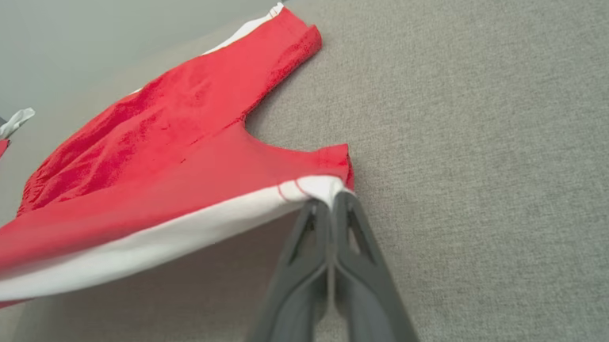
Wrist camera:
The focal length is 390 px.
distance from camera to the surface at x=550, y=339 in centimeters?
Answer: 15.4 centimeters from the camera.
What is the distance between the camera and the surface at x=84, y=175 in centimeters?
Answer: I'd estimate 35.2 centimeters.
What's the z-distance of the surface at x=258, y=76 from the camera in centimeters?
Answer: 34.0 centimeters, roughly.
